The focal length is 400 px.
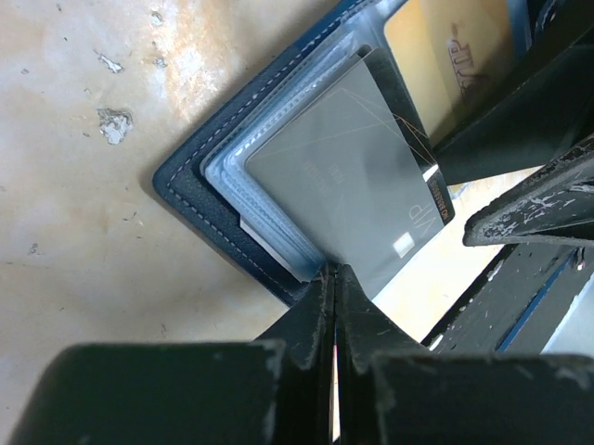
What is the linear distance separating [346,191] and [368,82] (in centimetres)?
3.6

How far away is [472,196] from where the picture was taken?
20.4 cm

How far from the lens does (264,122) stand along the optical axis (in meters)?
0.12

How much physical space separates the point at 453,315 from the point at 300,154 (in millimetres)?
150

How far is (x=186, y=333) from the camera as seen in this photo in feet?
0.43

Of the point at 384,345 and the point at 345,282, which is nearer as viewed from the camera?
the point at 384,345

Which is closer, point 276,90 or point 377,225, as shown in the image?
point 276,90

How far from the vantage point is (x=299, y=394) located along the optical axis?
45 mm

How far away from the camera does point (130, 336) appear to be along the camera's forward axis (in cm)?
12.1

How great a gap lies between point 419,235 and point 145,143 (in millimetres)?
106

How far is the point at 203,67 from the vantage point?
0.375 feet

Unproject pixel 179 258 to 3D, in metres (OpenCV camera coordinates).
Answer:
(-0.035, 0.011, 0.124)

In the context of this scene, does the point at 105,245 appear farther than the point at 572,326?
No

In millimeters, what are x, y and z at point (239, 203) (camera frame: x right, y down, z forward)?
(-17, -6, 123)

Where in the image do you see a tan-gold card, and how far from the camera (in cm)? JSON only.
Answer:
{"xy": [450, 56], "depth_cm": 15.0}

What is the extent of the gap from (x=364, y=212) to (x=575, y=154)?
0.226 ft

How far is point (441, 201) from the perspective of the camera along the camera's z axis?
0.522ft

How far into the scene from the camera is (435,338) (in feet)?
0.71

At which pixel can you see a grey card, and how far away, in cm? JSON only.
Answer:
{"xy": [345, 167], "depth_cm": 13.3}
